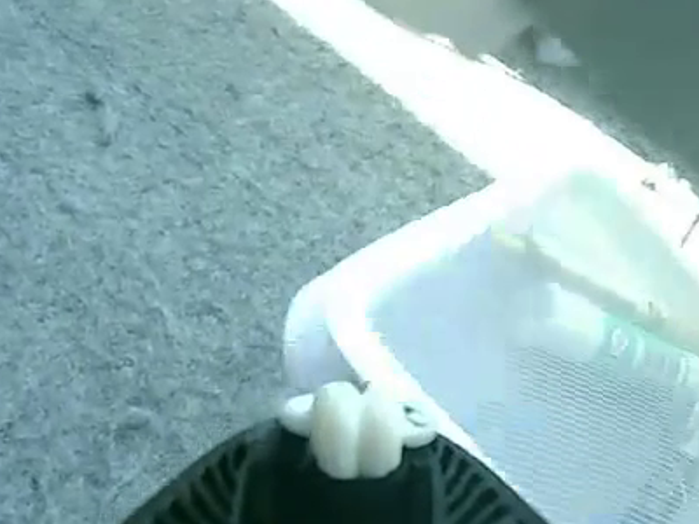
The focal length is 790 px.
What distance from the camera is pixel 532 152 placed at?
0.392 meters

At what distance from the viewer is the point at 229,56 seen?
398mm

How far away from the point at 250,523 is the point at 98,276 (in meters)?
0.216

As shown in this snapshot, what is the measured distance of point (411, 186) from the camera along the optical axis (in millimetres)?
361

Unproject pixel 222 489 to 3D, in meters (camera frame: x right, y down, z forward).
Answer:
(-0.016, 0.029, 0.099)

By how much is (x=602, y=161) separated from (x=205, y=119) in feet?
0.644

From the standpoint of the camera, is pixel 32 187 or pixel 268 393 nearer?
pixel 268 393

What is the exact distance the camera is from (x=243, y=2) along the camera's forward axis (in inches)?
16.91

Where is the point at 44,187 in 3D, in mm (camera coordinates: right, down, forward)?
(-122, -29, 323)

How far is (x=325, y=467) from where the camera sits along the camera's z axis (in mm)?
100

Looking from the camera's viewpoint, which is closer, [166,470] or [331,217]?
[166,470]

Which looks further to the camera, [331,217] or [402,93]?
[402,93]

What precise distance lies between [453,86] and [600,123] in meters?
0.081

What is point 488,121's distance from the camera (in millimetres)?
401

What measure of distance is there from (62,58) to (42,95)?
2.8 centimetres

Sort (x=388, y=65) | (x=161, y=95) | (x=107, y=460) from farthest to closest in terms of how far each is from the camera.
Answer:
(x=388, y=65) > (x=161, y=95) > (x=107, y=460)

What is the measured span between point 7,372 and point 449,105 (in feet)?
0.799

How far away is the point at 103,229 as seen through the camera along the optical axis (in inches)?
12.36

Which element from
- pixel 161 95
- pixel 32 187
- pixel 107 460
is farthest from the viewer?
pixel 161 95

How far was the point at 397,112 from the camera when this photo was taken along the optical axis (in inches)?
15.46

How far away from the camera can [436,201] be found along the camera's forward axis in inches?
14.04

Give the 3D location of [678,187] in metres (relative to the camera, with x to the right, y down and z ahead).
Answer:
(0.166, -0.037, 0.392)
